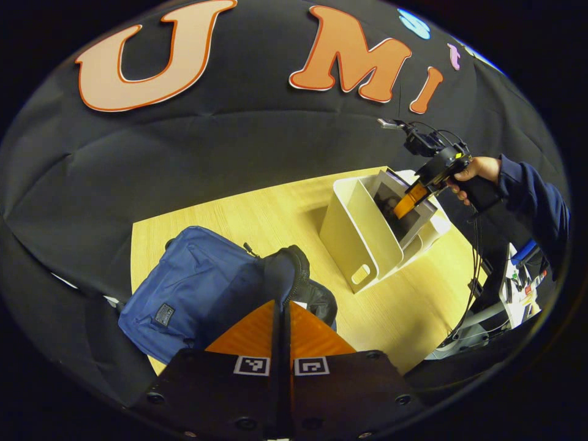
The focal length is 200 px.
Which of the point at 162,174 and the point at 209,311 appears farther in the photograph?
the point at 162,174

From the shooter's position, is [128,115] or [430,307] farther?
[430,307]

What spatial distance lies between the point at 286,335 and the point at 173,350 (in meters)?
0.306

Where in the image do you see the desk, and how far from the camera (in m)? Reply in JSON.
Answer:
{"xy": [252, 221], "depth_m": 0.571}

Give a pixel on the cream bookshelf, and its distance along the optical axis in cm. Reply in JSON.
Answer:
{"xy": [358, 239], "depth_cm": 39.6}

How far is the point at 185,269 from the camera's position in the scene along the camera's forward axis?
0.327m

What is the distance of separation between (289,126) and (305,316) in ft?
1.659

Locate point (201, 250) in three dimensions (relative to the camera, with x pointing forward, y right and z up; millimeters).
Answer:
(360, -185, -68)

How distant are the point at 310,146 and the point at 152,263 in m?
0.607

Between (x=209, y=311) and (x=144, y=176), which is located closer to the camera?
(x=209, y=311)

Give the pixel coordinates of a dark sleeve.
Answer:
(531, 196)

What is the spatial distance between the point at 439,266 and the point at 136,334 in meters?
0.866

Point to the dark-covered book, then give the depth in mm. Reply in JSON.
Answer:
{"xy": [391, 196], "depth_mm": 418}

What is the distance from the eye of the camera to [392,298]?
1.484 feet

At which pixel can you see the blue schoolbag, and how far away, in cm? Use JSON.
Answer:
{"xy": [192, 294], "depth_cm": 30.4}

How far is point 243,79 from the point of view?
0.296 m

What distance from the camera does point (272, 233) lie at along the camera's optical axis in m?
0.552

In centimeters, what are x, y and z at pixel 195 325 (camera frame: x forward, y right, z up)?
(27.3, -17.3, -21.6)

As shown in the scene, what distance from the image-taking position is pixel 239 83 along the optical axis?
30.1 cm

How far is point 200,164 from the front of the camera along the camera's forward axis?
45.4 cm

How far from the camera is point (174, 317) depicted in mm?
264

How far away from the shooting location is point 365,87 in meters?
0.407
